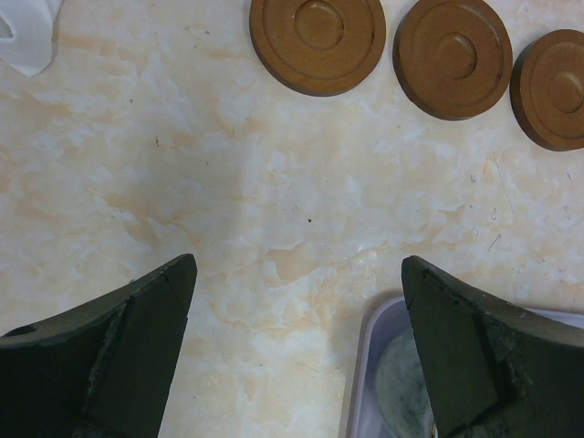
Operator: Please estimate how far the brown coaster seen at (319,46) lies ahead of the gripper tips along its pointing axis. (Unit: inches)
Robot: 8.0 in
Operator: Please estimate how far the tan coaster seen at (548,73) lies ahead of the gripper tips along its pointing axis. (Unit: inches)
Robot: 9.0 in
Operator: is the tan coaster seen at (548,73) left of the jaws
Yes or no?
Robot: no
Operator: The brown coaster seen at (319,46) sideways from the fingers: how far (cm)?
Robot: 1.5 cm to the right
